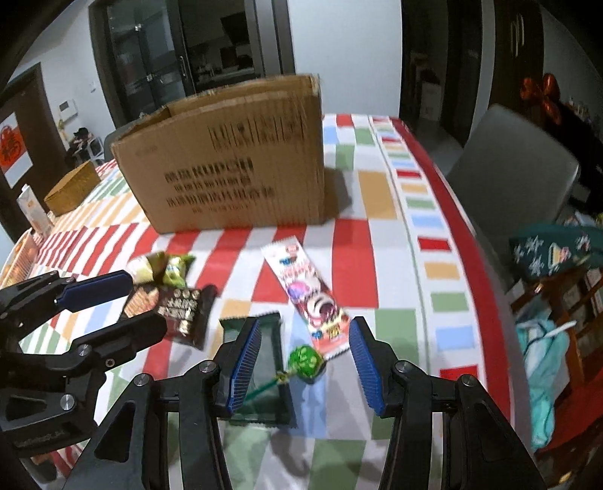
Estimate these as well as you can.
- Is it the green lollipop at pixel <305, 362> or the dark green packet at pixel <270, 339> that's farther from the camera? Answer in a sentence.
- Looking at the green lollipop at pixel <305, 362> and the dark green packet at pixel <270, 339>, the one further back is the dark green packet.
- What's the depth to the dark brown chocolate packet at pixel <180, 309>? Answer in a sentence.
- The camera sees the dark brown chocolate packet at pixel <180, 309> at a depth of 189 millimetres.
- Please report the distance between the lens and the point at <501, 312>. Answer in a sentence.
- Judging by eye, the point at <501, 312> is 168 millimetres from the camera.
